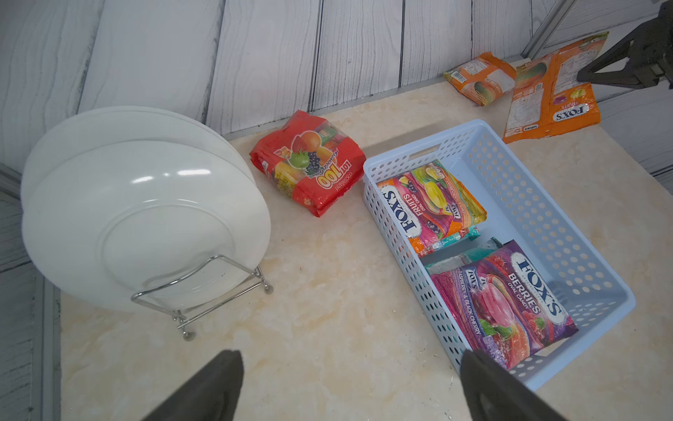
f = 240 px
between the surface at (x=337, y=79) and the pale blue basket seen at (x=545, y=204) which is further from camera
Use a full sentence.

Ranking the surface at (x=337, y=79) and the pale blue basket seen at (x=545, y=204) by depth, the farther comes out as the surface at (x=337, y=79).

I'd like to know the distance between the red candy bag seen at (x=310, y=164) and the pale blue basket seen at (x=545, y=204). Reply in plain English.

Straight-line distance, the red candy bag seen at (x=310, y=164) to the pale blue basket seen at (x=545, y=204): 376 millimetres.

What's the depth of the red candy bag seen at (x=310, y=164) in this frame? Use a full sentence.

Seen from the camera, the red candy bag seen at (x=310, y=164) lies at a depth of 388 millimetres.

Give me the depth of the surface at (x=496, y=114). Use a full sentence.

Looking through the camera, the surface at (x=496, y=114) is about 554 millimetres away.

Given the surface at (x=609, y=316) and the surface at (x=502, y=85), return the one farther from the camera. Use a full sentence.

In this photo, of the surface at (x=609, y=316) and the surface at (x=502, y=85), the more distant one is the surface at (x=502, y=85).

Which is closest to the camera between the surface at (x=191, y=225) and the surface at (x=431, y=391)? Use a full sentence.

Looking at the surface at (x=191, y=225) and the surface at (x=431, y=391), what sits nearer the lens is the surface at (x=191, y=225).

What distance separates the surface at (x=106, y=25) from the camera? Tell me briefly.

The surface at (x=106, y=25) is at a depth of 295 millimetres.

